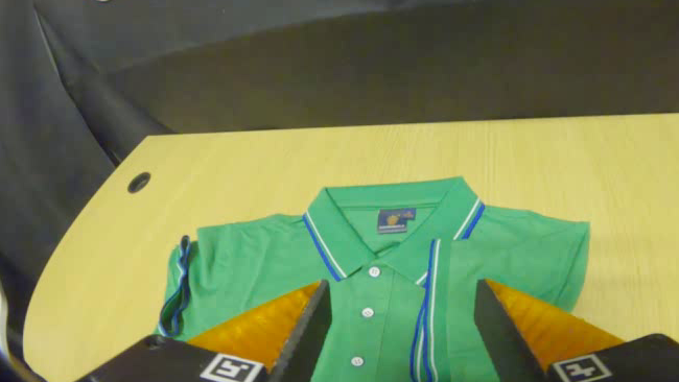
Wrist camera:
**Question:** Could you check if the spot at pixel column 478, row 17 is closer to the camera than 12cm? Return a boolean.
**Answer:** False

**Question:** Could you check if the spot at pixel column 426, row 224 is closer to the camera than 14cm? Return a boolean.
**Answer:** False

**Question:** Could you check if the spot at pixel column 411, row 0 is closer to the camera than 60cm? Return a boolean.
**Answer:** True

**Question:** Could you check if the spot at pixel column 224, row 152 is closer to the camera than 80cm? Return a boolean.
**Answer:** True

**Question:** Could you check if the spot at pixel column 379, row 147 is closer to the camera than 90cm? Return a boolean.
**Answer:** True

